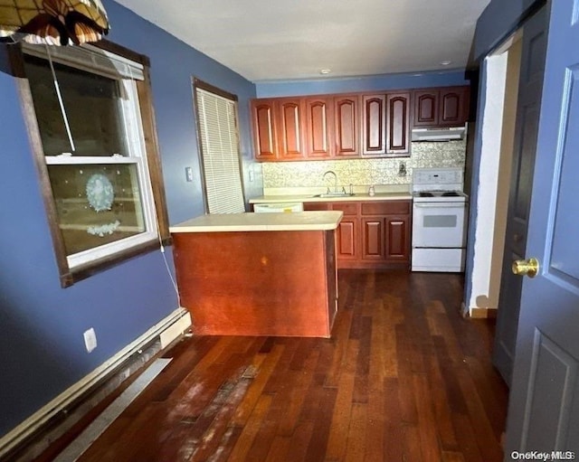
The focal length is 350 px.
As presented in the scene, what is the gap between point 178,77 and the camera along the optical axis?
2.75 metres

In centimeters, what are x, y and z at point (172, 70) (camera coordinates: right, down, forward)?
(-88, -121, 266)

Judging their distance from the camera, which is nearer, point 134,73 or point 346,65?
point 134,73

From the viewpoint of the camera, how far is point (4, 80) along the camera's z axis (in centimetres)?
151

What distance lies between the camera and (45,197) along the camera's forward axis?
66.4 inches

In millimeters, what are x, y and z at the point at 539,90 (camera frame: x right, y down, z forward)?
(1114, -624, 1571)

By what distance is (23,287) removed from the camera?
159cm

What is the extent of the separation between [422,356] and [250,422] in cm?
121

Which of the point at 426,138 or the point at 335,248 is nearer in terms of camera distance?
the point at 335,248

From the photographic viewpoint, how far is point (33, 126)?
1622 mm

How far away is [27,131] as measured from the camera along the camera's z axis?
1.60m

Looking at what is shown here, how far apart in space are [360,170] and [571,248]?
3.72 meters

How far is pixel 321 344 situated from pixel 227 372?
70 cm

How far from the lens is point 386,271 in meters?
4.14

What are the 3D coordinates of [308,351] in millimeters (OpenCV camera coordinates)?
(137, 845, 2479)

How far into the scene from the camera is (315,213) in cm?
287

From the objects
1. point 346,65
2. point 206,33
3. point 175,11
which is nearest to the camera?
point 175,11

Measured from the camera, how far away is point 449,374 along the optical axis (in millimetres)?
2123

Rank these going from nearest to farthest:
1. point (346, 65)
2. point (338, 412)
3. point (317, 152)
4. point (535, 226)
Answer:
point (535, 226) < point (338, 412) < point (346, 65) < point (317, 152)

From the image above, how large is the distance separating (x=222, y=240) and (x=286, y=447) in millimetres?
1440

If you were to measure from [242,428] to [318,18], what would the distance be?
255 cm

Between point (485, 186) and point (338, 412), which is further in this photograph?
point (485, 186)

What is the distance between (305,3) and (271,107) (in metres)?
2.16
